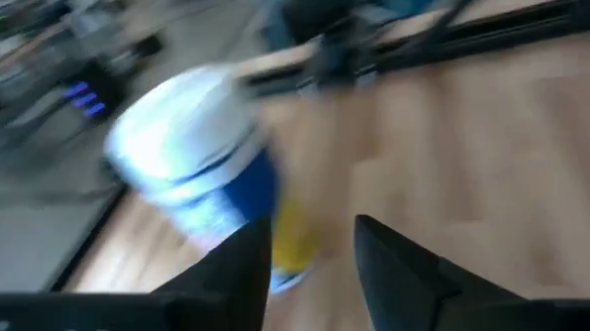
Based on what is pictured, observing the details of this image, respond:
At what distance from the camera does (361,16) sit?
0.525m

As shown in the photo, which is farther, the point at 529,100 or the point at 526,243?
the point at 529,100

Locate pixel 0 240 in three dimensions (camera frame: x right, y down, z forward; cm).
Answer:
(-250.8, 64.0, 269.3)

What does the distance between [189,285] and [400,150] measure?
0.432 m

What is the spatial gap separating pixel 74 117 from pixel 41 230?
191.5cm

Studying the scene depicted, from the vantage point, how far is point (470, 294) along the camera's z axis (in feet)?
0.195

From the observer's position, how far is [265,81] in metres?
0.701

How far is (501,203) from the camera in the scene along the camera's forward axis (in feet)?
1.150

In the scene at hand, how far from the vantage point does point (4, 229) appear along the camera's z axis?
281.8cm

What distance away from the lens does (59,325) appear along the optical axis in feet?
0.111

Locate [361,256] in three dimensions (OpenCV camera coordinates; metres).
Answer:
(0.020, 0.028, 0.098)

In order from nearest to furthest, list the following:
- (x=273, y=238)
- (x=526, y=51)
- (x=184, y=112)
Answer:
(x=184, y=112)
(x=273, y=238)
(x=526, y=51)

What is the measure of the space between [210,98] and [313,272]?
22.8cm

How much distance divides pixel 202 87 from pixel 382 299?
200mm

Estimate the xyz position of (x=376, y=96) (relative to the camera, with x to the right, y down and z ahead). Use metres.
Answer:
(0.139, -0.118, 0.567)

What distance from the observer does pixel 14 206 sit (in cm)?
307.7

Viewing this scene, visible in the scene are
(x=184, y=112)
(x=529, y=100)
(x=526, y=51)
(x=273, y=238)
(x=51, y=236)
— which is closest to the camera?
(x=184, y=112)

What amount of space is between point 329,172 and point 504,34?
1.214ft

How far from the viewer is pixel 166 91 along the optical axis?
0.837 feet

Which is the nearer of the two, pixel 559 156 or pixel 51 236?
pixel 559 156

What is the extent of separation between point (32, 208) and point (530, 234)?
3722 mm

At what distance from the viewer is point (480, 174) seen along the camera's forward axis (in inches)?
15.22

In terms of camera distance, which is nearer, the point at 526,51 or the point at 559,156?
the point at 559,156
